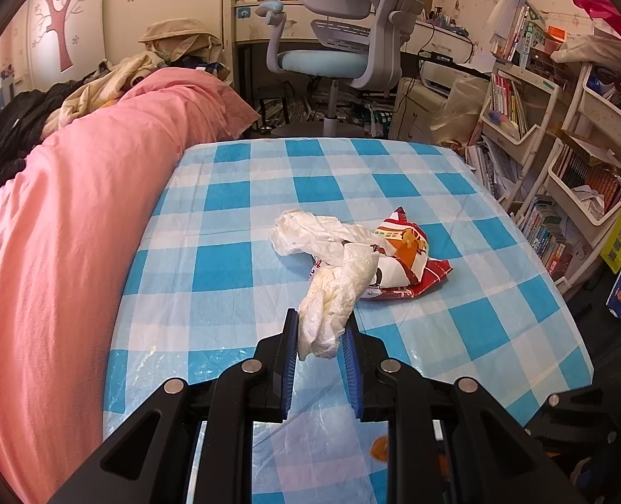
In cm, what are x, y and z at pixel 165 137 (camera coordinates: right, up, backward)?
(-24.3, 18.9, -34.9)

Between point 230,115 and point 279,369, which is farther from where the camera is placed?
point 230,115

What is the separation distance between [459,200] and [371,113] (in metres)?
1.279

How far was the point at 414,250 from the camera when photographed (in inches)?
9.31

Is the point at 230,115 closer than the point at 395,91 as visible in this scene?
Yes

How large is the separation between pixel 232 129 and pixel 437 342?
0.697 meters

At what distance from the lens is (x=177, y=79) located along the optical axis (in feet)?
1.653

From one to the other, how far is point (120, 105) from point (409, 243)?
0.659 metres

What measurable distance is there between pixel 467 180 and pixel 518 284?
0.208 meters

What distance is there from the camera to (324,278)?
0.117 metres

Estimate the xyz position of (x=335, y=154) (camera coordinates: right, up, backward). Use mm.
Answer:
(37, 151, -378)

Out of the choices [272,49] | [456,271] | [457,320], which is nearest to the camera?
[457,320]

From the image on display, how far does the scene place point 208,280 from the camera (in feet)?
0.713

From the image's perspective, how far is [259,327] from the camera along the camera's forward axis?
0.192 m

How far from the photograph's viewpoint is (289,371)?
0.269 feet

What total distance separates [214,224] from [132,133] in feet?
0.867

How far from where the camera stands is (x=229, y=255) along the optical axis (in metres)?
0.238

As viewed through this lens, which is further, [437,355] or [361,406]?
[437,355]

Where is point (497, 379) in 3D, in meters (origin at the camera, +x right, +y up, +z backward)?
(0.159, -0.110, -0.157)

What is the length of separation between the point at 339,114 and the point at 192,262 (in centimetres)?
145.4

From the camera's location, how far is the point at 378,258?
12.5 cm

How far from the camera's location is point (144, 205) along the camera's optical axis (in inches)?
10.32

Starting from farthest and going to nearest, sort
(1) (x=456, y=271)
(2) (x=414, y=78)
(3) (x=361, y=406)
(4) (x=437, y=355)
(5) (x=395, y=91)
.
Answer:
1. (5) (x=395, y=91)
2. (2) (x=414, y=78)
3. (1) (x=456, y=271)
4. (4) (x=437, y=355)
5. (3) (x=361, y=406)
